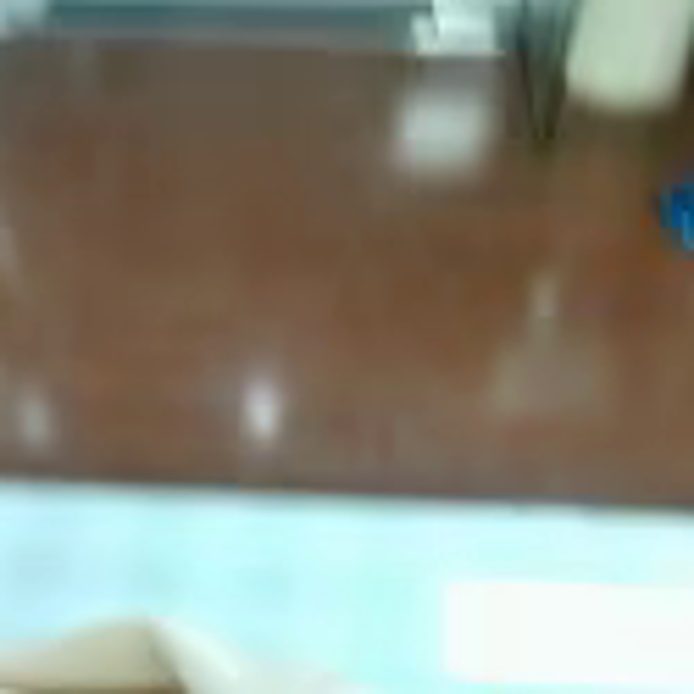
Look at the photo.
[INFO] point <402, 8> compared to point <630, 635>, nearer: point <630, 635>
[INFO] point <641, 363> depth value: 0.807 meters
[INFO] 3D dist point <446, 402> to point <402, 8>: 0.481 meters
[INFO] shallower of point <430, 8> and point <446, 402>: point <446, 402>
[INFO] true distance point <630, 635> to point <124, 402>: 0.318 meters
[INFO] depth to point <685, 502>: 0.719 meters
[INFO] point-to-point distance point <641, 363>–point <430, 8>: 0.452 meters
